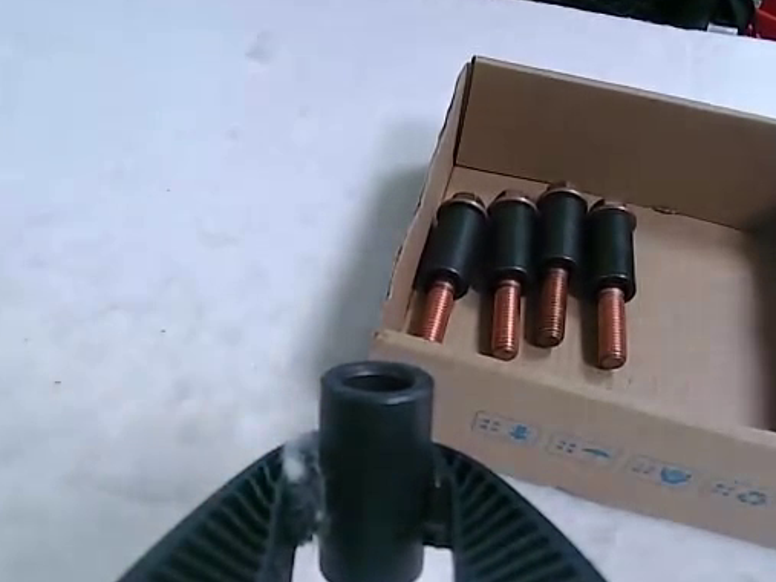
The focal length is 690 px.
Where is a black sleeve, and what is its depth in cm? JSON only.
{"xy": [375, 420], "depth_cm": 11.5}
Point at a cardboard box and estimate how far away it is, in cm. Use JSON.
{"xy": [622, 460], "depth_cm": 18.6}
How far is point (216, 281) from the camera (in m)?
0.248
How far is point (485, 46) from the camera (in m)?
0.340
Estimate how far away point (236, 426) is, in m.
0.215
